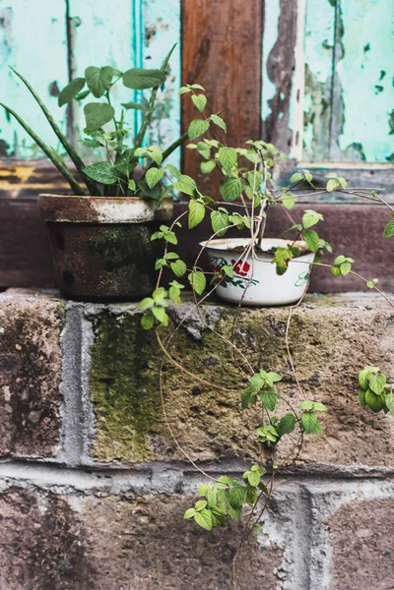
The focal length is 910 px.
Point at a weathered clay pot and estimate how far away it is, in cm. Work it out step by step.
Location: (103, 244)
Endpoints: (41, 216), (155, 260)
Span in pixels = sqrt((155 - 41)^2 + (260 - 216)^2) = 122 px
Actual span: about 16.6 cm
Distance from the camera = focal length * actual span / span in pixels = 910 * 16.6 / 122 = 123.8 cm
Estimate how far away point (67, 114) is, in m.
1.395
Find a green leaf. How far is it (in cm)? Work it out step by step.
Location: (143, 79)
Endpoints: (122, 79), (164, 78)
Span in pixels = sqrt((164 - 122)^2 + (79 - 78)^2) = 42 px
Actual span: about 5.8 cm
Distance from the camera = focal length * actual span / span in pixels = 910 * 5.8 / 42 = 125.7 cm
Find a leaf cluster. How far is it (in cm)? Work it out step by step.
Location: (227, 498)
Endpoints: (185, 518), (264, 473)
Span in pixels = sqrt((264 - 185)^2 + (518 - 473)^2) = 91 px
Actual span: about 11.8 cm
Distance from the camera = focal length * actual span / span in pixels = 910 * 11.8 / 91 = 118.0 cm
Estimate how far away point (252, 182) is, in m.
1.257
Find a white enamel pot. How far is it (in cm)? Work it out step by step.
Location: (258, 272)
Endpoints: (210, 261), (307, 283)
Span in pixels = sqrt((307 - 210)^2 + (283 - 261)^2) = 99 px
Actual span: about 13.7 cm
Distance from the camera = focal length * actual span / span in pixels = 910 * 13.7 / 99 = 125.9 cm
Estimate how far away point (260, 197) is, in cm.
123.8
